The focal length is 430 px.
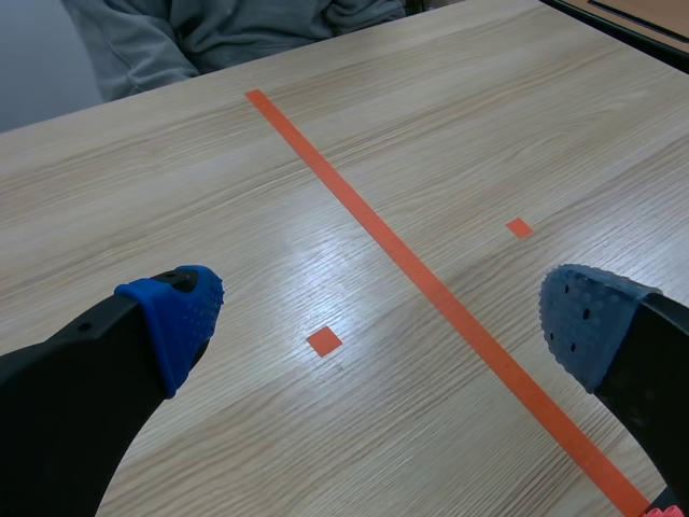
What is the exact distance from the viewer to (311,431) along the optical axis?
0.281 m

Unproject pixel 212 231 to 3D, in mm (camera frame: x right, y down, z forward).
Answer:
(-121, -33, 377)

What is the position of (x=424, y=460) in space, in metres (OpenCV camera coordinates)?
(0.050, 0.125, 0.273)

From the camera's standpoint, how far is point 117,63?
62.8 cm

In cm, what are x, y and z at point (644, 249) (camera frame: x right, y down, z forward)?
(27.1, -1.7, 38.4)

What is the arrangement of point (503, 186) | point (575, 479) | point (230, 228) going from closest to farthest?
point (575, 479) < point (230, 228) < point (503, 186)

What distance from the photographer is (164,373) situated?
90 mm

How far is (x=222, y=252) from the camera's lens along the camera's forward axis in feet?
1.193

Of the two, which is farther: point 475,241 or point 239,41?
point 239,41

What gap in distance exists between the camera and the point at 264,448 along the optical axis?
0.899ft

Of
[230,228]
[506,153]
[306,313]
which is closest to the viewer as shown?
[306,313]

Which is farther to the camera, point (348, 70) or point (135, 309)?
point (348, 70)

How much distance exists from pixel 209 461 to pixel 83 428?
0.737 ft

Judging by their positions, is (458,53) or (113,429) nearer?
(113,429)

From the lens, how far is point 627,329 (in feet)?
0.261

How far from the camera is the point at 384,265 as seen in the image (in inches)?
14.25

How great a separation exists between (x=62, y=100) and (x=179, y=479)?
0.848 metres

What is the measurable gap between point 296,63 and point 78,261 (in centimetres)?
35.7

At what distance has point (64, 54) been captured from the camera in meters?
0.787

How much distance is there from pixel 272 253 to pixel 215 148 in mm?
154

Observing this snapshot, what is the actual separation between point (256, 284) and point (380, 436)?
0.153 metres

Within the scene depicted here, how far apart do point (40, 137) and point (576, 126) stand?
0.591 meters

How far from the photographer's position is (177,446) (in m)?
0.273
